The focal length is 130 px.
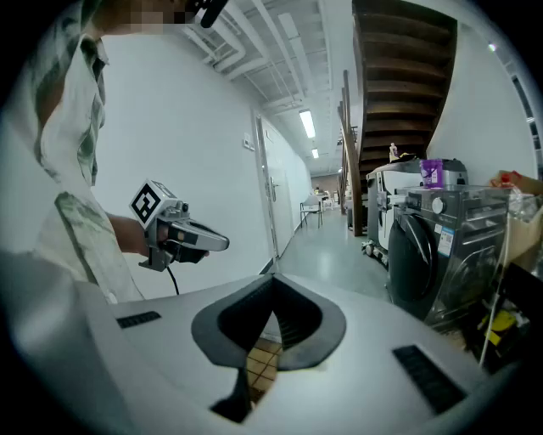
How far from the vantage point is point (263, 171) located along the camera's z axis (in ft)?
5.475

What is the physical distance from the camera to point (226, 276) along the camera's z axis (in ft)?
3.128

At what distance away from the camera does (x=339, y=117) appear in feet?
6.259

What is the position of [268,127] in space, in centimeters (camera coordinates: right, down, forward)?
(-5.4, -143.6, 188.8)

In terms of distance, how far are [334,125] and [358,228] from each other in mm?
2702

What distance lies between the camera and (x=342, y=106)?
1724 mm

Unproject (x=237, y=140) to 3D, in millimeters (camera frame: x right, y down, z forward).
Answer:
(-359, -753, 1195)

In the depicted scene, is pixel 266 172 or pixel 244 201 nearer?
pixel 244 201

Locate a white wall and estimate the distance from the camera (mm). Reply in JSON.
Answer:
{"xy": [194, 161], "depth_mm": 760}

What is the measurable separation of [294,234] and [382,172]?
2139 millimetres

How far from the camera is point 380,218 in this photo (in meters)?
1.151

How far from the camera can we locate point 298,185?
134.79 inches

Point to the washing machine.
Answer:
(432, 251)

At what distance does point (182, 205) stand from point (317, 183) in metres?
4.726

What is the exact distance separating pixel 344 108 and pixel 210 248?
2.607 metres

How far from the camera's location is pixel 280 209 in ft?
6.670

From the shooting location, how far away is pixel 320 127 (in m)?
2.995

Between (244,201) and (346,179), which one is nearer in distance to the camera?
(244,201)
